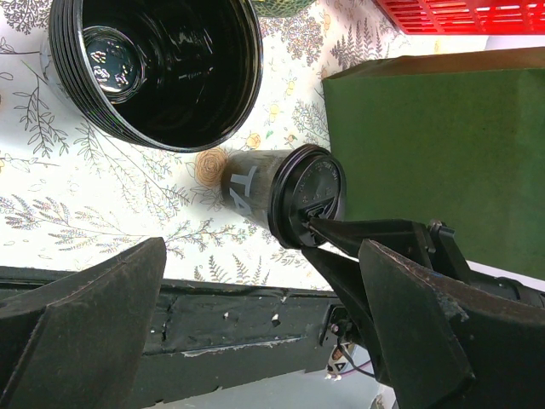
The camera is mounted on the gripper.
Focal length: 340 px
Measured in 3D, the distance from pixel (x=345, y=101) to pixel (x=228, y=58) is 24.3 centimetres.
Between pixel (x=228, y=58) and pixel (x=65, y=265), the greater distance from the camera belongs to pixel (x=65, y=265).
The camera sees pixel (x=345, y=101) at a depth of 39.2 centimetres.
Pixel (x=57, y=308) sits 7.3 centimetres from the camera.
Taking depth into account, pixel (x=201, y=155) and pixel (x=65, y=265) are 14.3 centimetres apart.
